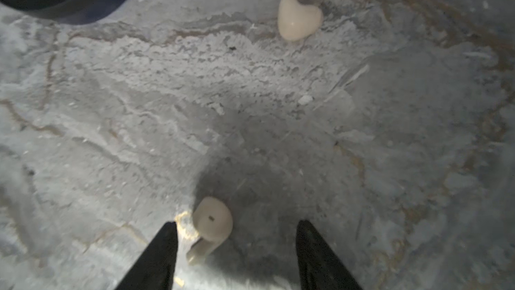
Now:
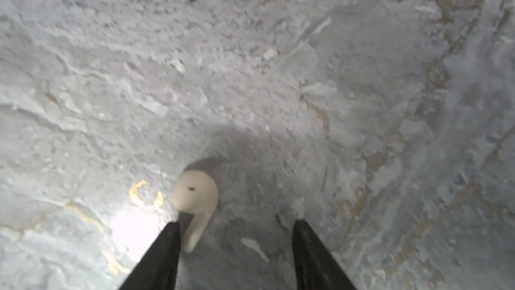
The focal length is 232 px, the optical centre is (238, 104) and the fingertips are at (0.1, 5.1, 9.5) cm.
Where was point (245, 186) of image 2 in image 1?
[278, 226]
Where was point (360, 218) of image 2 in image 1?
[397, 271]
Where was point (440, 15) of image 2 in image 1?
[496, 61]
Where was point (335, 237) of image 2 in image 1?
[369, 287]
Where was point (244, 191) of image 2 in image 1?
[276, 230]
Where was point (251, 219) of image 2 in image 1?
[283, 258]
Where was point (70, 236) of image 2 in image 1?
[125, 253]
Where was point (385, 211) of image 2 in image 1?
[425, 267]
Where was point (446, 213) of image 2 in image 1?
[501, 279]
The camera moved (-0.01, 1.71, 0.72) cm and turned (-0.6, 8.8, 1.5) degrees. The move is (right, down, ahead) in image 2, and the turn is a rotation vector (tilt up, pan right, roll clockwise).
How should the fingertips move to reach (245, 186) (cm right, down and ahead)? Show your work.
In image 1: (278, 226)
Lens distortion: small
With the camera's turn undone = (278, 226) rotated by (0.6, -8.8, -1.5) degrees = (245, 220)
Shift in y = 220 − 186 = 34 px
Pixels from centre = 220 − 104 = 116 px
Depth = (focal length × move down − pixels from centre × move ahead) / shift = (232 × 1.71 − 116 × 0.72) / 34 = (396.72 − 83.52) / 34 = 313.2 / 34 = 9.2 cm
Right of the camera ≈ 0.3 cm
Down from the camera ≈ 3.1 cm
Offset = (right, down, depth) − fingertips = (0.3, 3.1, 9.2) − (0.1, 5.1, 9.5) = (0.2, -2.0, -0.3) cm
Would the fingertips close on that exact spot? no
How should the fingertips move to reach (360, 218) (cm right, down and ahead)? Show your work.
In image 1: (397, 271)
Lens distortion: small, but non-square pixels can throw off triangulation
Estimated depth ≈ 10.1 cm
Right of the camera ≈ 5.3 cm
Down from the camera ≈ 4.7 cm
Offset = (right, down, depth) − fingertips = (5.3, 4.7, 10.1) − (0.1, 5.1, 9.5) = (5.2, -0.4, 0.6) cm
Would the fingertips close on that exact spot? no
